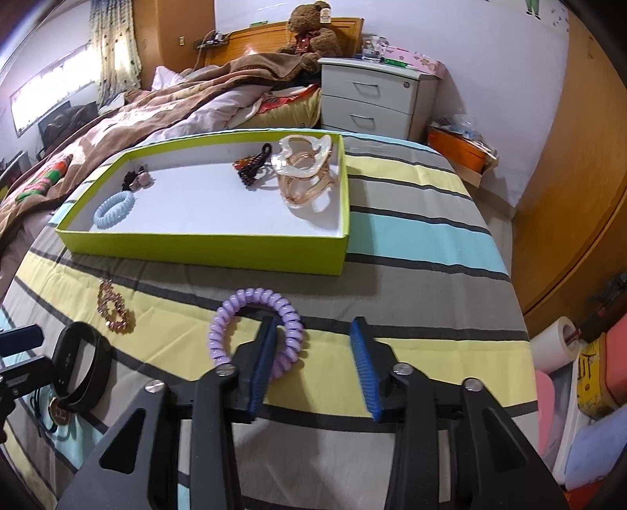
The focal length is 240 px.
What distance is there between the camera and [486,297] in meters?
0.135

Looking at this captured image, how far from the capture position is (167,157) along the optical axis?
0.764 ft

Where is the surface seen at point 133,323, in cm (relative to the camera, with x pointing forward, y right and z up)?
(12.2, -11.6, -3.9)

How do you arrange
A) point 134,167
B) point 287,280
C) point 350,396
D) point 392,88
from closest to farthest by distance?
point 350,396 < point 287,280 < point 134,167 < point 392,88

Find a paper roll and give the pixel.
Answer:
(557,341)

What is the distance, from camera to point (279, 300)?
0.129m

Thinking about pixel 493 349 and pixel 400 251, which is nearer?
pixel 493 349

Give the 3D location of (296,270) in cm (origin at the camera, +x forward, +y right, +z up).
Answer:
(14.6, -0.9, -0.4)

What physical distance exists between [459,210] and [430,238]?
0.062 meters

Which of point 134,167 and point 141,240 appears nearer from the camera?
point 141,240

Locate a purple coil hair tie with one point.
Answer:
[255, 329]

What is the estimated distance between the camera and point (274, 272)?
14.8 cm

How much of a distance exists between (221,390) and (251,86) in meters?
0.958

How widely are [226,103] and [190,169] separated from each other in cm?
56.5

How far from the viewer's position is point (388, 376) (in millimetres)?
74

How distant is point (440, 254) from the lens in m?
0.160

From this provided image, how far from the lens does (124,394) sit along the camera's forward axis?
0.092 meters

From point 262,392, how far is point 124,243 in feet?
0.473

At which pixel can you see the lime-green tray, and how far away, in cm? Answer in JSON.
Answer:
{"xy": [204, 243], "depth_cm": 12.9}

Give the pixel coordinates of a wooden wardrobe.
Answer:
(580, 157)

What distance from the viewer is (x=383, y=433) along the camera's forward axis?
0.090 metres
